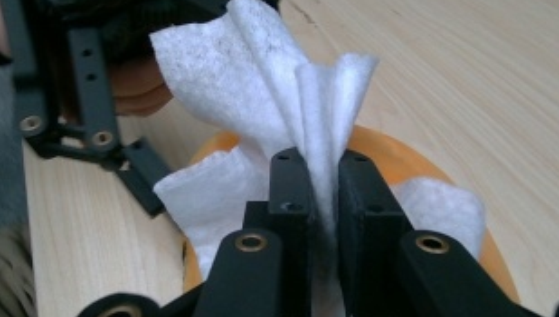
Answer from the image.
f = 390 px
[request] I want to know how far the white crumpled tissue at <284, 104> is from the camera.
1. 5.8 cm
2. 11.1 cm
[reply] 2
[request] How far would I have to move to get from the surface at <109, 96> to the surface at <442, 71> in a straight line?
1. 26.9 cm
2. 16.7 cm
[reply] 1
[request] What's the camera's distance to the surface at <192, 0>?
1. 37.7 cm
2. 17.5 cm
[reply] 2
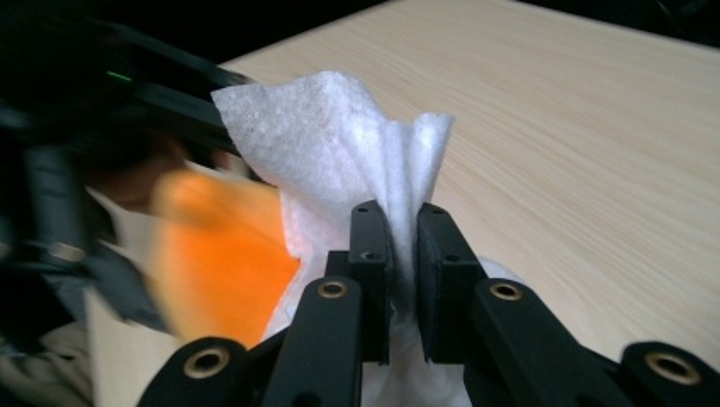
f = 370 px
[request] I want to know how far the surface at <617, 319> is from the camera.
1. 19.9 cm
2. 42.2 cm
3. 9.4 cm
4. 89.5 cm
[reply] 1
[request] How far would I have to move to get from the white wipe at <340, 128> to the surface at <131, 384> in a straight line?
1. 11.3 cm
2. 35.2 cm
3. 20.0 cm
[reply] 3
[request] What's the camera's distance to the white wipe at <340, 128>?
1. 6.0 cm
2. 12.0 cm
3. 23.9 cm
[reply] 2
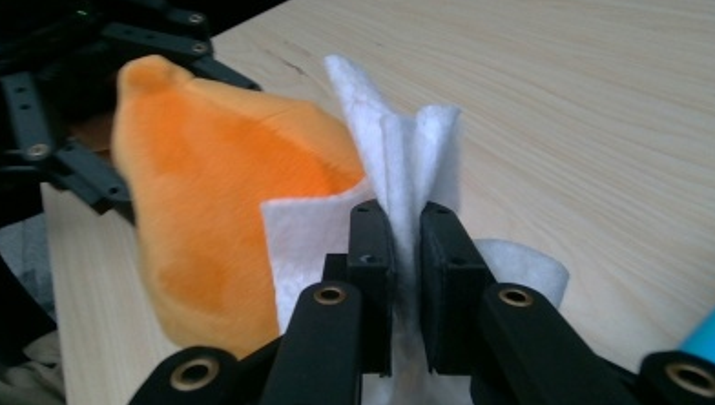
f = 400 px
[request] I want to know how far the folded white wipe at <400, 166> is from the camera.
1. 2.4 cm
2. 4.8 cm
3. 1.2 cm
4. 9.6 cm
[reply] 4
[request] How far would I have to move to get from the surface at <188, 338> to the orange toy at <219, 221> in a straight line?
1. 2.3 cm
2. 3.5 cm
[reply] 2
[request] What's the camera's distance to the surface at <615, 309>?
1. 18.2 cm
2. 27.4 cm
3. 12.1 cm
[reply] 1
